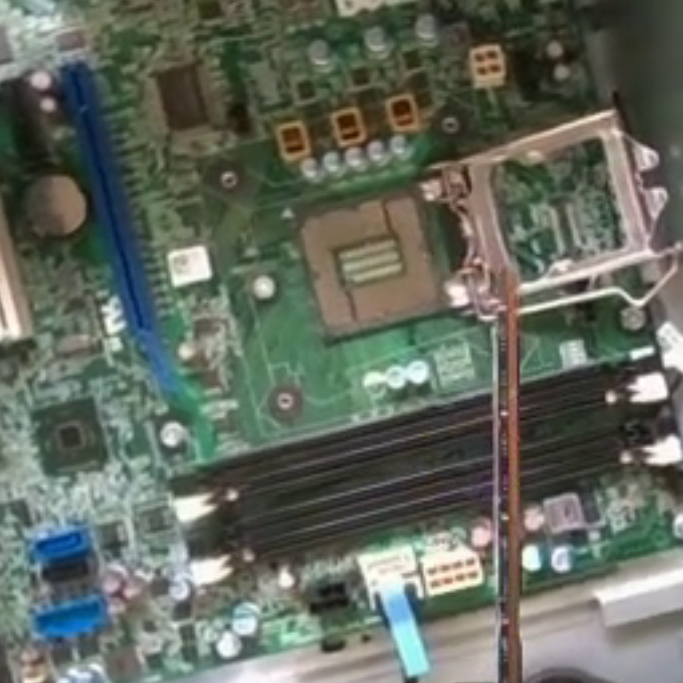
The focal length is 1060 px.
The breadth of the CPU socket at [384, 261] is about 0.039 meters.
